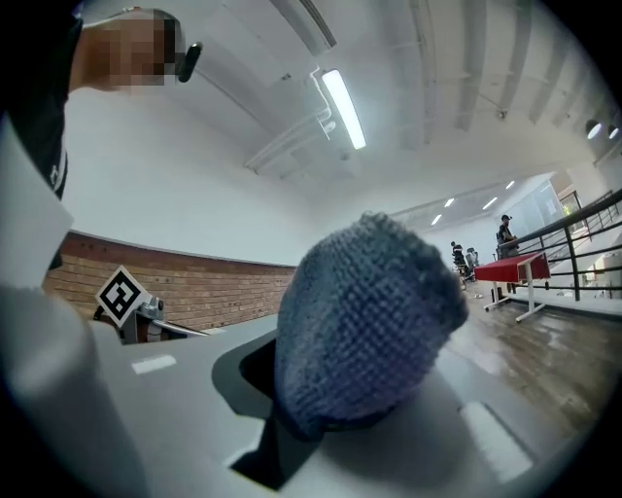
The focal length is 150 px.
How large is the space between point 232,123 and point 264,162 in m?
0.702

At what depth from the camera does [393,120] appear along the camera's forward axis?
6.169ft

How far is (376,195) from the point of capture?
2.760 metres

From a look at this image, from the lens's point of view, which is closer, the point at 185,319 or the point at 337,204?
the point at 185,319

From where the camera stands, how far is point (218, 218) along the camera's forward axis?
4.527 feet

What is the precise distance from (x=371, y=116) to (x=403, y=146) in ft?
3.600

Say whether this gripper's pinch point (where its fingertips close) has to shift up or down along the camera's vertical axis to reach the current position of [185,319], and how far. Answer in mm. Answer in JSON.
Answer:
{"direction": "down", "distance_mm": 567}

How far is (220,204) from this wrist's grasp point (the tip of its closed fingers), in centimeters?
173.7

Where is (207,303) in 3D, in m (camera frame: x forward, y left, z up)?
(1.170, 1.002, -0.539)

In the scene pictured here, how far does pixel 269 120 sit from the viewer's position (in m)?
1.547

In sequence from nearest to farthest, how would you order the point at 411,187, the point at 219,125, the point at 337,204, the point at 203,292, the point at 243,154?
the point at 203,292 < the point at 219,125 < the point at 243,154 < the point at 411,187 < the point at 337,204

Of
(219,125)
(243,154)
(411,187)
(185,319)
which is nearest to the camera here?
(185,319)

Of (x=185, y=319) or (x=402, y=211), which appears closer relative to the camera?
(x=185, y=319)

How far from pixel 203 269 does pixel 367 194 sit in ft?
9.931

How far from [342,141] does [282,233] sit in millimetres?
1797

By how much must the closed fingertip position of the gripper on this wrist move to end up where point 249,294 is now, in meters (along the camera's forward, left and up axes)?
(1.518, 0.753, -0.507)

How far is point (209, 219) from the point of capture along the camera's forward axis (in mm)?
1291

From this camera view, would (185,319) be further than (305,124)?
No

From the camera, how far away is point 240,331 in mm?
1096

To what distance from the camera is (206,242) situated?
1.224 m

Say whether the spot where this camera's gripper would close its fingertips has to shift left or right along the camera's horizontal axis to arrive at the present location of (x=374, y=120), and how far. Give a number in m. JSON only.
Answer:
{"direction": "right", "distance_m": 1.023}

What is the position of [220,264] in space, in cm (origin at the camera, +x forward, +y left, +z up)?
(141.4, 99.3, -18.2)

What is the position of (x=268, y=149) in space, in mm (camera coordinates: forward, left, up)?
(1674, 582, 1273)

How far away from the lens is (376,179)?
2.792 meters

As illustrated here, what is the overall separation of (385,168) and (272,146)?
2.343 metres

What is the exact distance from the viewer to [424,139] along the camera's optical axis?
86.35 inches

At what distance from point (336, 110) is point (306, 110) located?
43.0 centimetres
